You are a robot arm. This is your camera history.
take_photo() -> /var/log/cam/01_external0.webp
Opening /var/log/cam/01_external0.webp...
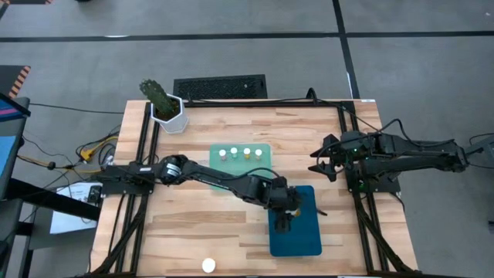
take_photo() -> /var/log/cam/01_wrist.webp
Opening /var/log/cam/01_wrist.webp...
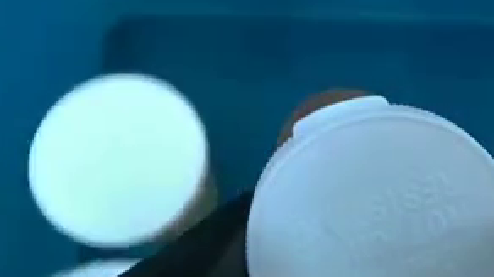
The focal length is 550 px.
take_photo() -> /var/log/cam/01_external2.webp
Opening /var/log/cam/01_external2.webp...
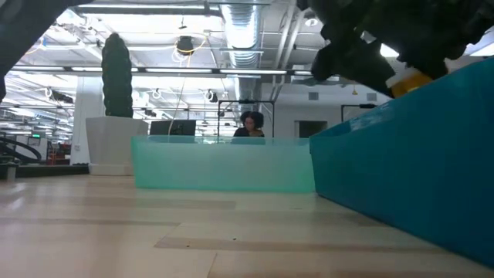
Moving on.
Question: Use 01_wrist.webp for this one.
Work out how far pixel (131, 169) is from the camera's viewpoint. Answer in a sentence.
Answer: I'd estimate 14.7 centimeters.

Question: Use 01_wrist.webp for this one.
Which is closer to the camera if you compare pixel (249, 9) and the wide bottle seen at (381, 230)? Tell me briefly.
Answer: Going with the wide bottle seen at (381, 230).

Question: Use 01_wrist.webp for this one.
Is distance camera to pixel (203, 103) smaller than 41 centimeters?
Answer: yep

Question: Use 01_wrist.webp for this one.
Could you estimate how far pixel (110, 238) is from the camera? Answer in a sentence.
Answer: Pixel (110, 238) sits about 14.3 centimeters away.

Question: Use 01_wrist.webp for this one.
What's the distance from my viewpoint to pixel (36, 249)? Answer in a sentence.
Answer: It's roughly 17.2 centimeters from the lens.

